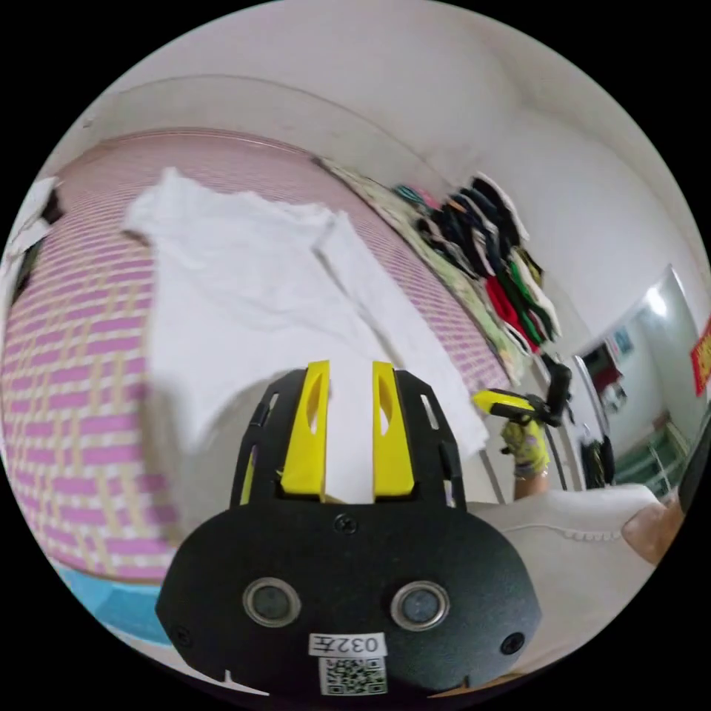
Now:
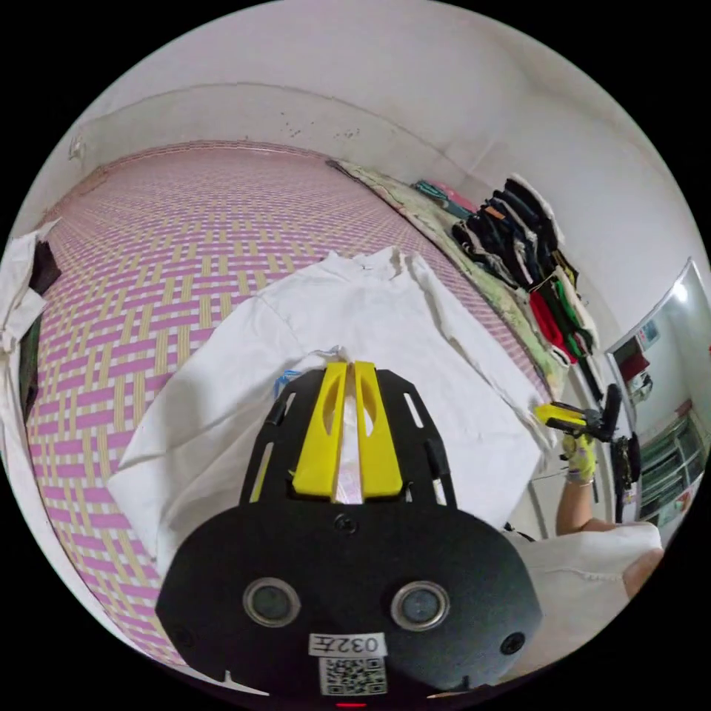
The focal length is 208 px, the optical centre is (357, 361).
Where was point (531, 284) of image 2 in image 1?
[492, 275]
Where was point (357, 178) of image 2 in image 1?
[336, 175]
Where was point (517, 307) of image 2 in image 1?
[472, 289]
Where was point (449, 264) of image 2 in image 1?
[407, 247]
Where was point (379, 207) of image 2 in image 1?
[352, 201]
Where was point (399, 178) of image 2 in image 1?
[379, 181]
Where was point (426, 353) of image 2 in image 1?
[354, 284]
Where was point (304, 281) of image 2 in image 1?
[258, 223]
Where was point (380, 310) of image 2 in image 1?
[318, 250]
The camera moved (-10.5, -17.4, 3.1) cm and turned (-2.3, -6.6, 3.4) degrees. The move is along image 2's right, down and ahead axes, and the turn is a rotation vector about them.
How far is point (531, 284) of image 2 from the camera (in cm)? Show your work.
Same point in image 1: (492, 275)
Lens distortion: too large to triangulate
Estimated depth ≈ 97.1 cm
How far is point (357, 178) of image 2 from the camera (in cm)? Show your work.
Same point in image 1: (336, 175)
Lens distortion: too large to triangulate
Estimated depth ≈ 112.8 cm
